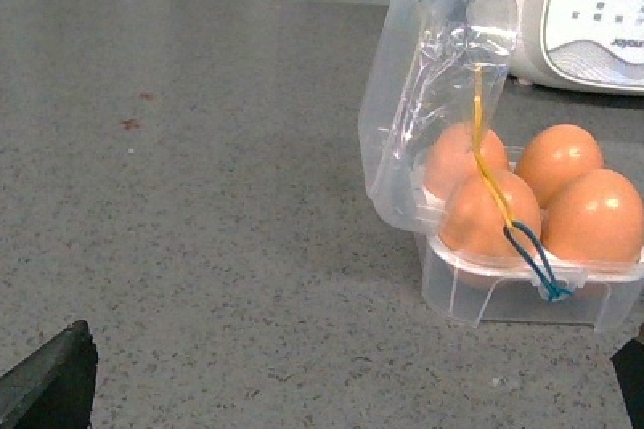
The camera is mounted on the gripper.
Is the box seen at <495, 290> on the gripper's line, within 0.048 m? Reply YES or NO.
NO
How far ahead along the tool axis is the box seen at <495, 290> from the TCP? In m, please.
0.132 m
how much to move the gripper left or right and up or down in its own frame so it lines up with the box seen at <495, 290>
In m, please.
right by 0.071 m / down by 0.089 m
